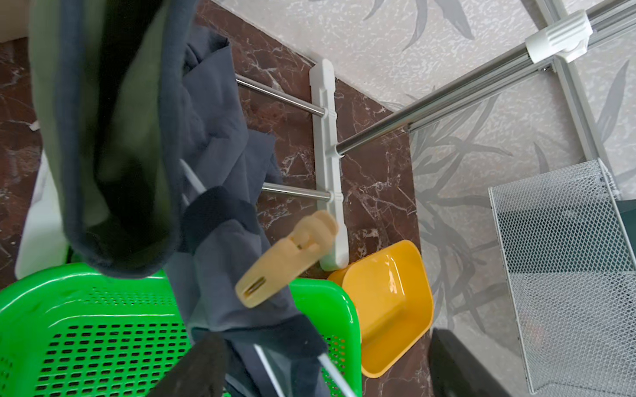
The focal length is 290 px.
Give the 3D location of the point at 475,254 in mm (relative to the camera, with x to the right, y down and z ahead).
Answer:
(381, 126, 700)

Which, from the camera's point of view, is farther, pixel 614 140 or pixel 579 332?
pixel 614 140

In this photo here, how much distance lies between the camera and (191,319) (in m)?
0.164

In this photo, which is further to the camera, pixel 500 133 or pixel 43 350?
pixel 500 133

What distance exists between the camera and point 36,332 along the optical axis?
27.6 cm

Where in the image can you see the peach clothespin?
[286,266]

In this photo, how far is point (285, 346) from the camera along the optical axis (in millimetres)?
130

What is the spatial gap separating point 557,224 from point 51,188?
71.0 centimetres

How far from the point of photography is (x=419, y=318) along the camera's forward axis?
586 mm

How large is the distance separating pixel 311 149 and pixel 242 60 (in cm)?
19.2

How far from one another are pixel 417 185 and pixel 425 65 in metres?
0.317

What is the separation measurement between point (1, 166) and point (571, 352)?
0.808 m

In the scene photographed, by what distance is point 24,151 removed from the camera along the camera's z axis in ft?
1.006

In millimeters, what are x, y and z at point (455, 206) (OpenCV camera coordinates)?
(361, 19, 756)

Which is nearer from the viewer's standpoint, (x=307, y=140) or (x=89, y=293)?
(x=89, y=293)

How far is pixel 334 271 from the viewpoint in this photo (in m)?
0.504

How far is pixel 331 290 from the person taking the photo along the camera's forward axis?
397mm

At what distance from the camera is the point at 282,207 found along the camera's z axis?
494 mm
